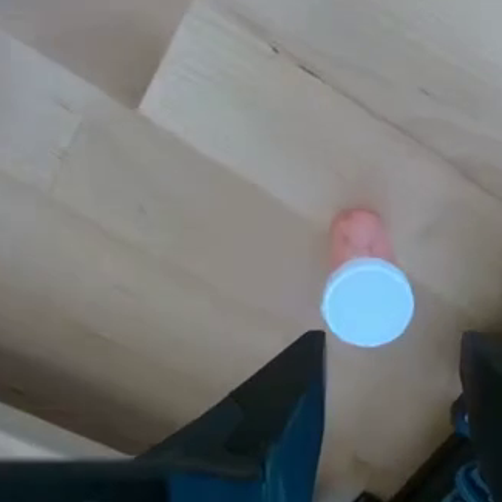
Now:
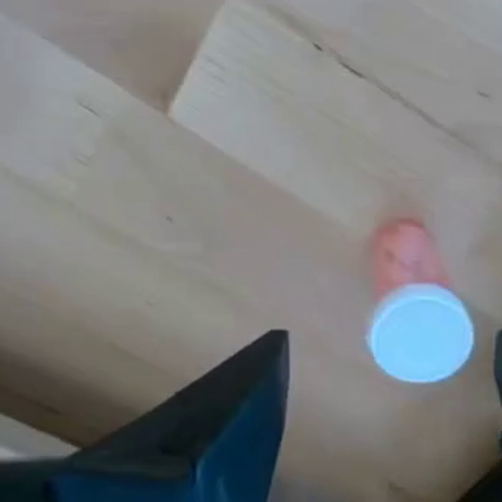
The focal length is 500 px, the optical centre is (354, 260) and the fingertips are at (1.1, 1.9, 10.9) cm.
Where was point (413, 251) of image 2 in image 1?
[366, 235]
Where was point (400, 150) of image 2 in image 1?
[354, 144]
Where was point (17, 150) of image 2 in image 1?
[1, 148]
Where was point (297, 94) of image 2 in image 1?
[258, 93]
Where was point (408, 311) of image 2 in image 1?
[355, 280]
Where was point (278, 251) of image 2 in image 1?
[243, 237]
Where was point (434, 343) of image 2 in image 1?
[380, 308]
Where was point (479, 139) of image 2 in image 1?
[425, 134]
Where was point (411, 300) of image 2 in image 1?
[358, 271]
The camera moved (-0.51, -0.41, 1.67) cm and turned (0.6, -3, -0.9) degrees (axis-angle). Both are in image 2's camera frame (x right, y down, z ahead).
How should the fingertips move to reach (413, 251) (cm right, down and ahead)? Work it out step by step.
In image 1: (366, 235)
Lens distortion: small
Without the rotation = (366, 235) rotated by (-0.6, 3, 0.9) degrees = (393, 241)
Shift in x = 393 - 413 = -20 px
Pixels from centre = 393 - 354 = 39 px
Depth = (focal length · move right - pixels from centre · move ahead) / shift = (500 · (-0.51) - 39 · 1.67) / (-20) = (-255 - 65.13) / (-20) = -320.13 / (-20) = 16.0 cm
Right of the camera = (x - centre x) · depth / focal length = (413 - 354) · 16.0 / 500 = 1.9 cm
Down from the camera = (y - centre y) · depth / focal length = (251 - 260) · 16.0 / 500 = -0.3 cm
Offset = (right, down, depth) - fingertips = (1.9, -0.3, 16.0) - (1.1, 1.9, 10.9) = (0.8, -2.2, 5.1) cm
Between the fingers? no
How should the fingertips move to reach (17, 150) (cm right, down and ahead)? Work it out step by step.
In image 1: (1, 148)
Lens distortion: small, but the parallax is too slight for a reliable depth
Depth ≈ 16.3 cm
Right of the camera = (x - centre x) · depth / focal length = (17 - 354) · 16.3 / 500 = -11.0 cm
Down from the camera = (y - centre y) · depth / focal length = (150 - 260) · 16.3 / 500 = -3.6 cm
Offset = (right, down, depth) - fingertips = (-11.0, -3.6, 16.3) - (1.1, 1.9, 10.9) = (-12.1, -5.5, 5.4) cm
Between the fingers? no
